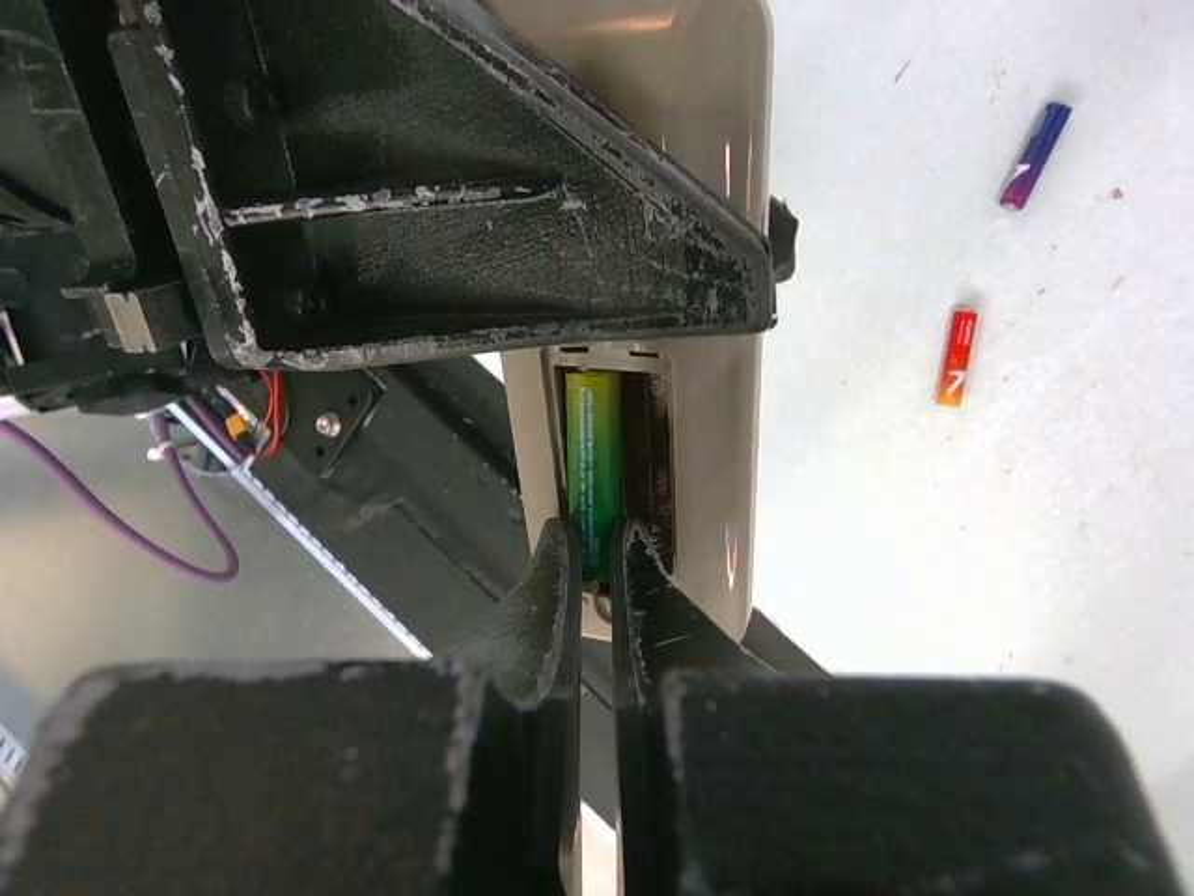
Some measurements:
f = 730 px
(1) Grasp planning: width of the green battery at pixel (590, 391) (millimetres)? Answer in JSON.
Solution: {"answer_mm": 10}
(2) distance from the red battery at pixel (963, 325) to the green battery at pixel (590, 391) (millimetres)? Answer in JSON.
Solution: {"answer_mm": 256}
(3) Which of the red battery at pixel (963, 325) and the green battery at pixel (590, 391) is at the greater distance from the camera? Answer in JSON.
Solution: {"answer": "red battery"}
